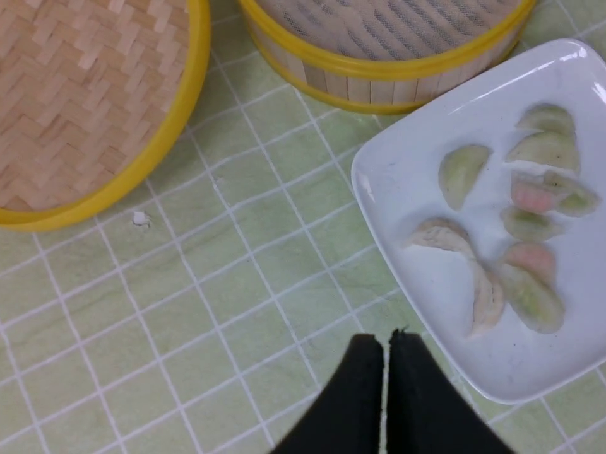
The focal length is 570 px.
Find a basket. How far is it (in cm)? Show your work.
Location: (331, 38)
Edges: (264, 57), (506, 57)
Span in the image = 506 − 264 = 242 px
Physical span ≈ 20.1 cm
Depth = focal length × physical span ÷ span in the image = 570 × 20.1 ÷ 242 = 47.3 cm
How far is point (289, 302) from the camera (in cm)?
44.2
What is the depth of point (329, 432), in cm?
7.9
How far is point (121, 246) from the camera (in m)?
0.45
